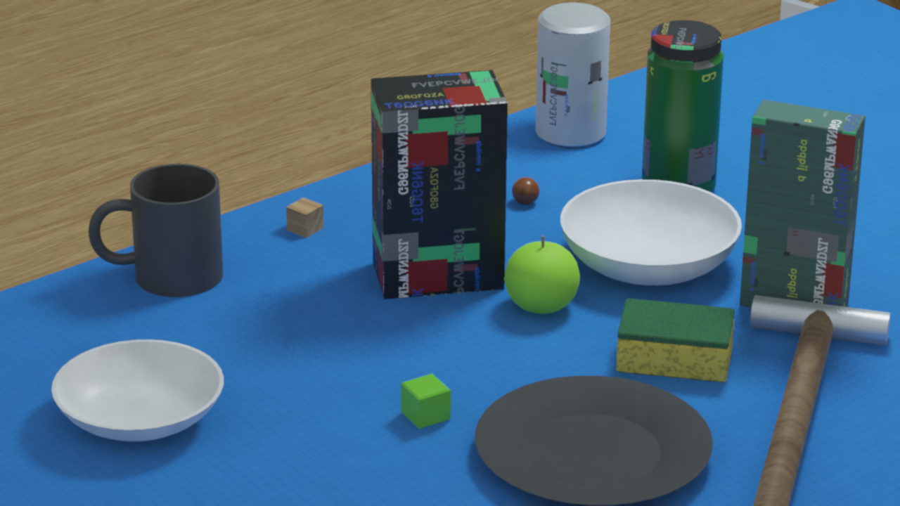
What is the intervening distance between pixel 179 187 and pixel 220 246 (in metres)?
0.064

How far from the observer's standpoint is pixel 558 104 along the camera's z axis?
7.849ft

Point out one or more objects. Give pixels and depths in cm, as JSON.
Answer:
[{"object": "bowl", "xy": [650, 230], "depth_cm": 226.1}, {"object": "mug", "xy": [169, 230], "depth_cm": 213.9}]

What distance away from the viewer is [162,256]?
215.2cm

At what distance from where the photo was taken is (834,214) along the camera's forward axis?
6.863 ft

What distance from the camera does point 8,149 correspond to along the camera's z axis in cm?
379.5

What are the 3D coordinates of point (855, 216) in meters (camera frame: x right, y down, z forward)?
(0.330, -0.030, 2.119)

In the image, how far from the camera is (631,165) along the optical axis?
238.6cm

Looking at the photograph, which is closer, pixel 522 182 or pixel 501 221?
pixel 501 221

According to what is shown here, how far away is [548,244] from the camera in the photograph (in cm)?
213.5

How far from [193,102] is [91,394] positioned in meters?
1.947

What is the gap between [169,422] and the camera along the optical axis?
1.994m

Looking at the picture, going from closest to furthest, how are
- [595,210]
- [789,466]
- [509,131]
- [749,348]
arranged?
[789,466]
[749,348]
[595,210]
[509,131]

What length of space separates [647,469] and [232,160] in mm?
1907

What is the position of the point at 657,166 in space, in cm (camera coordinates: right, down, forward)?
(18.4, -7.6, 230.9)

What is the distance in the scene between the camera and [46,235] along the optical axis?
3.566 m

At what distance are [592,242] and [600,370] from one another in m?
0.194

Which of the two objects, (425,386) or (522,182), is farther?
(522,182)
